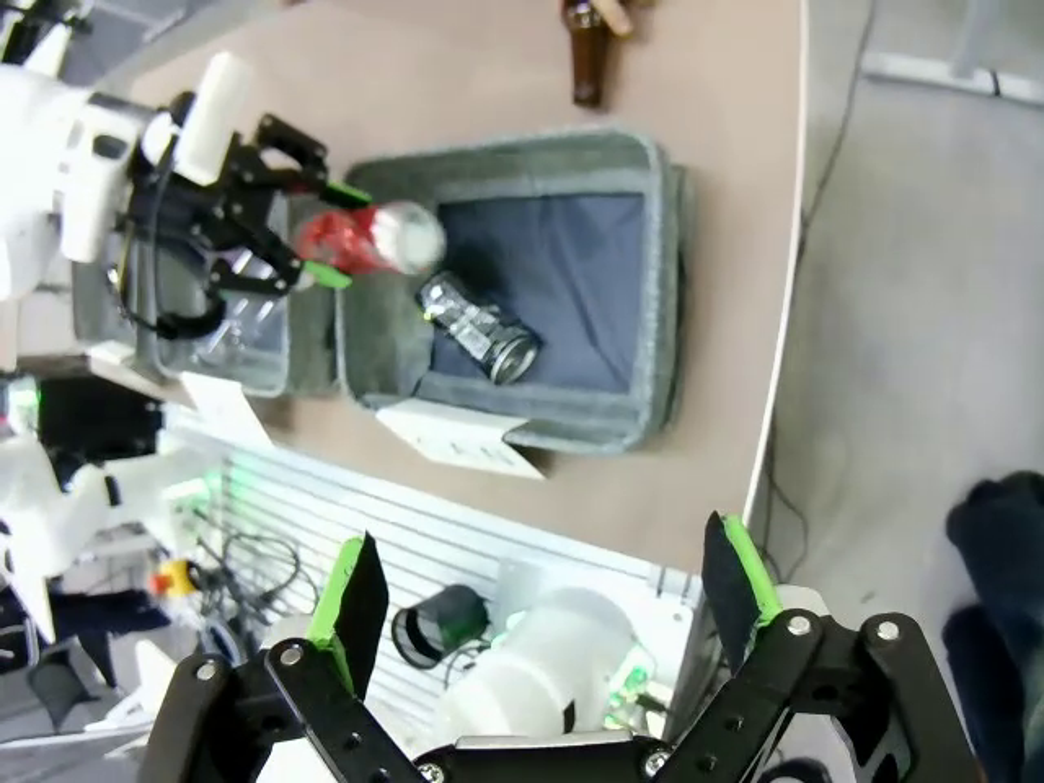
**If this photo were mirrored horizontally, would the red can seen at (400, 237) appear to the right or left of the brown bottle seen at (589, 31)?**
right

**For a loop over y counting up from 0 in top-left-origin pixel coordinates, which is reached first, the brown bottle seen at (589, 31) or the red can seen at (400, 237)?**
the brown bottle

